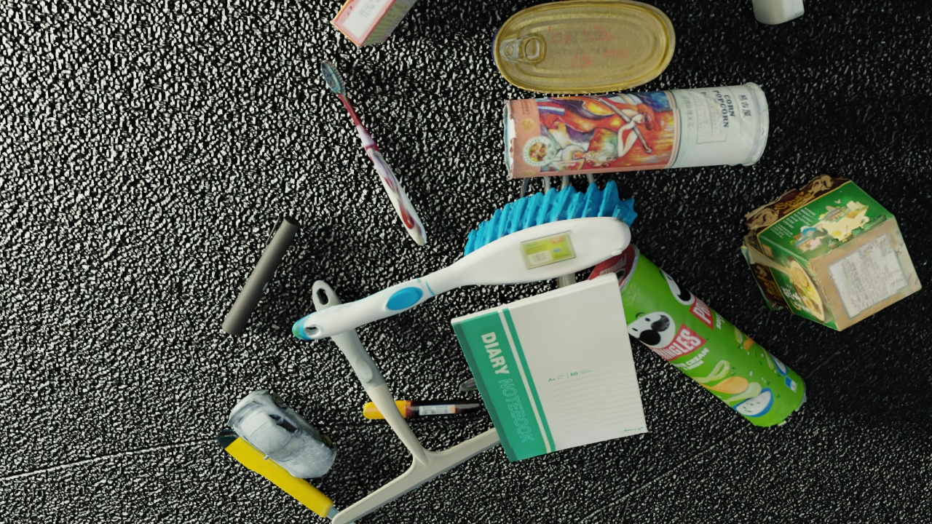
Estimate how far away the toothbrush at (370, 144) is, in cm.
60.4
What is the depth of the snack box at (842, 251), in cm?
61.1
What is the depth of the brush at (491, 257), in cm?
60.1
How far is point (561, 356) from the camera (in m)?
0.63
